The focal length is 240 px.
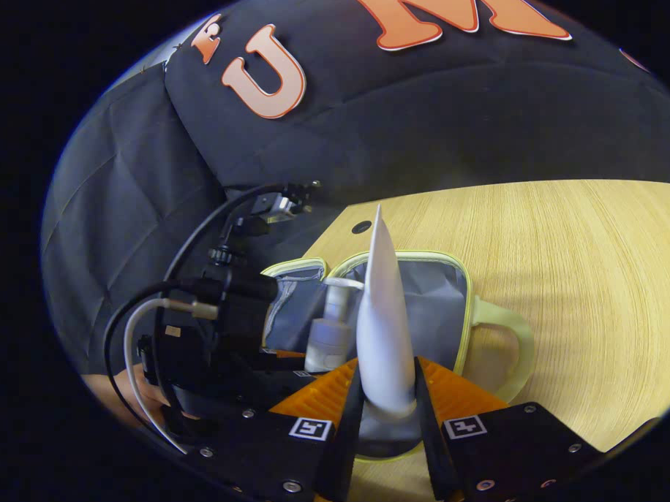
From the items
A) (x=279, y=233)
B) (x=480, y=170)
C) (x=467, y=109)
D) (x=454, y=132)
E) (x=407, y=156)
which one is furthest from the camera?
(x=279, y=233)

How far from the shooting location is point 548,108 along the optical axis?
193 mm

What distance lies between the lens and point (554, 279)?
0.200 m

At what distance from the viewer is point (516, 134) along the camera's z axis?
10.90 inches

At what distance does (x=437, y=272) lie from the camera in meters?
0.274

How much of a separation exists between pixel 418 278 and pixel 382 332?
0.214 m

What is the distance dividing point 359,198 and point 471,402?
23.32 inches

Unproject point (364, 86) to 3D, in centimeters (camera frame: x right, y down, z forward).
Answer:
(3.4, -35.6, 34.3)

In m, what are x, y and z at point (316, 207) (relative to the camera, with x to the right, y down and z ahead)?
(-0.059, -0.145, 0.695)

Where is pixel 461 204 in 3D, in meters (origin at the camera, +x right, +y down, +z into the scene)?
(0.258, -0.112, 0.430)

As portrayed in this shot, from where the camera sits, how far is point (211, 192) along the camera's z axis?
71.6 cm

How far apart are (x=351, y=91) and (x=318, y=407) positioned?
51.6 centimetres

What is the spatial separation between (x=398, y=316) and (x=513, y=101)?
42.8cm

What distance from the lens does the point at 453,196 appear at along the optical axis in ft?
1.530

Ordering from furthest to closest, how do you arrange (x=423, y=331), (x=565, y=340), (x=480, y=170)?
(x=480, y=170) → (x=423, y=331) → (x=565, y=340)

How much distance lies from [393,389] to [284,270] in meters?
0.386

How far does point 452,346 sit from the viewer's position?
0.215 meters

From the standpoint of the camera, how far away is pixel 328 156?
0.529 meters

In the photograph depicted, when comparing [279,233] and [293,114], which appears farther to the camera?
[279,233]

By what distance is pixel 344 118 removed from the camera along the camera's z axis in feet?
1.390

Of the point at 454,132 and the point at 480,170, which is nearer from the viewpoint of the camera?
the point at 454,132

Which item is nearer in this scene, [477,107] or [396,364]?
[396,364]

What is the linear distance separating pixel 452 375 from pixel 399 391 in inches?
1.25
